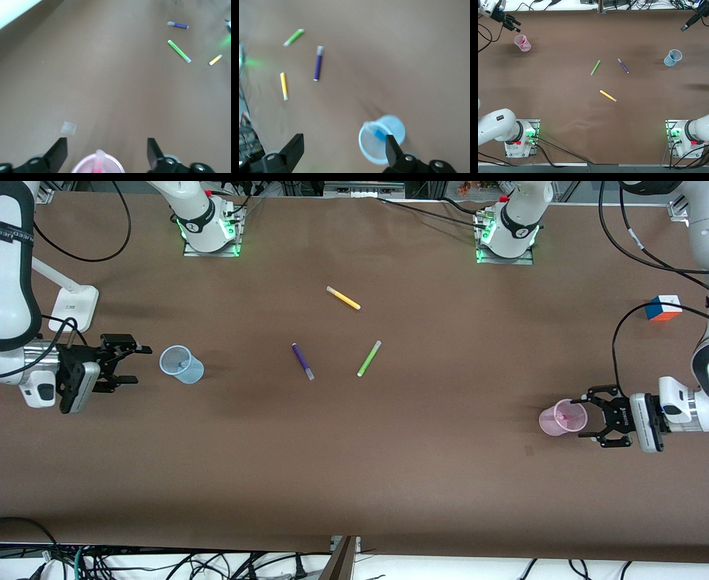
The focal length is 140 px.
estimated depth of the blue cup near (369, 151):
335 mm
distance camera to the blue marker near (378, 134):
326 mm
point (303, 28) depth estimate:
585 mm
